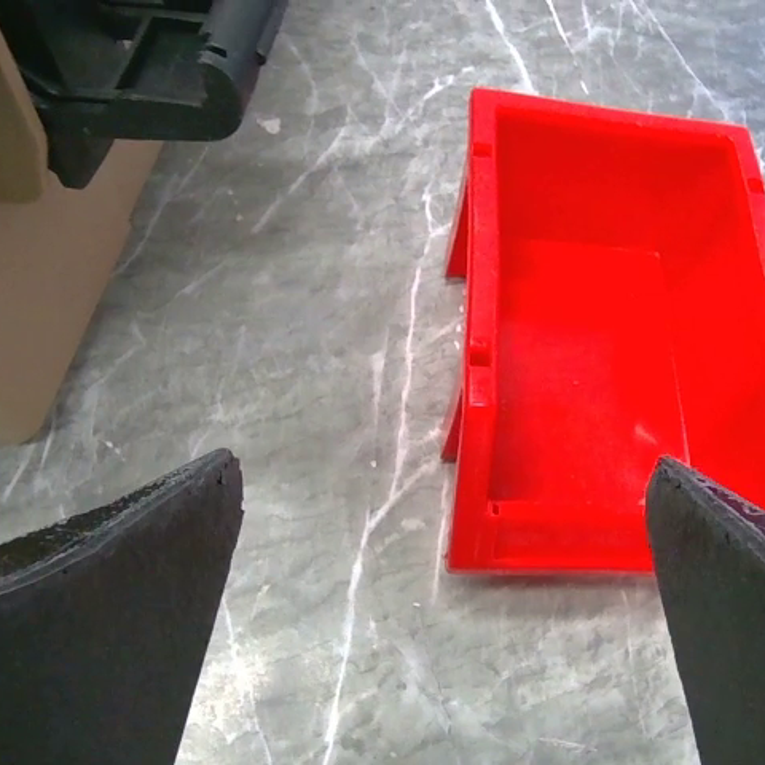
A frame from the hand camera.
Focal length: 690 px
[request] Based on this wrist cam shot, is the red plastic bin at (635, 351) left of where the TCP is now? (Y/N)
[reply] N
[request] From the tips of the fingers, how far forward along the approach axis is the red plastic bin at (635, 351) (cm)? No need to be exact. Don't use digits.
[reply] Fourteen centimetres
